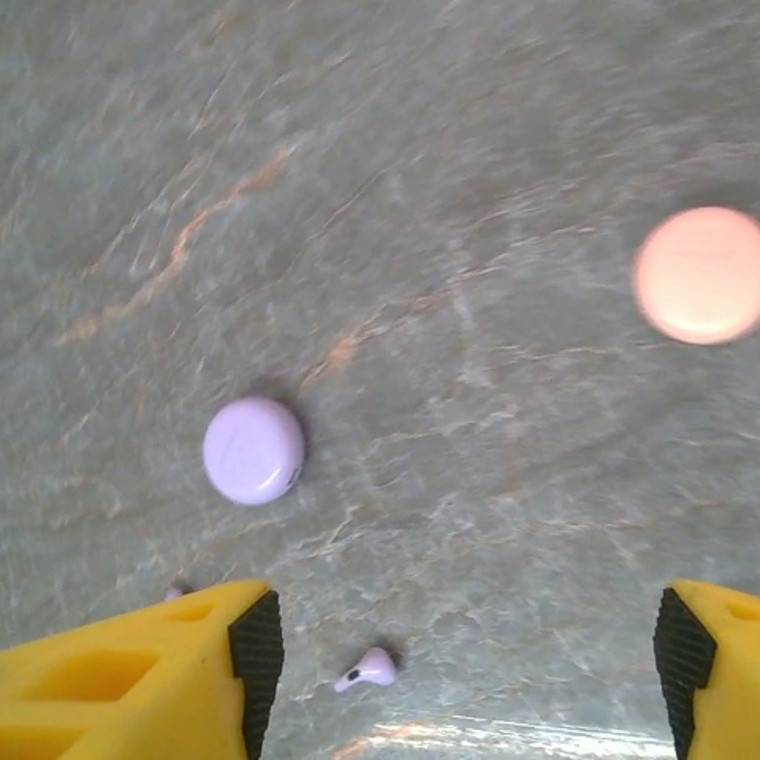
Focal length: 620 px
1. Should the end effector go left or right so it's aligned with the lilac case at (254, 448)? Answer in a sentence.
Relative to the gripper, the lilac case at (254, 448) is on the left.
2. By how much should the gripper move forward to bring its tips level with the lilac case at (254, 448)? Answer in a sentence.
The forward offset of the lilac case at (254, 448) from the gripper's fingertips along the gripper's axis is 6.5 inches.
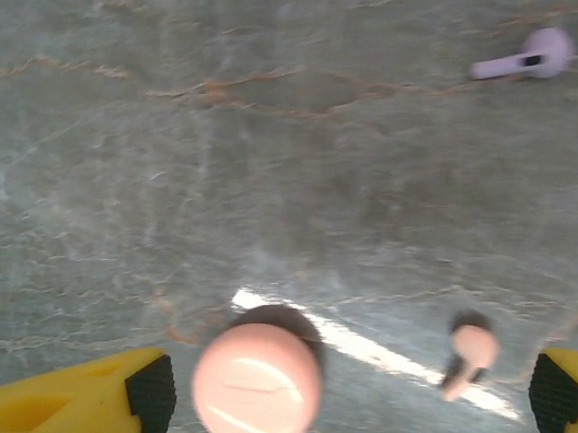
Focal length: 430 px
3. Should the end effector go left or right so it's aligned with the pink case at (257, 387)? Answer in a sentence.
Relative to the gripper, the pink case at (257, 387) is on the left.
4. By how much should the gripper move forward to bring its tips level with the pink case at (257, 387)? Answer in a sentence.
The forward offset of the pink case at (257, 387) from the gripper's fingertips along the gripper's axis is 1.7 inches.
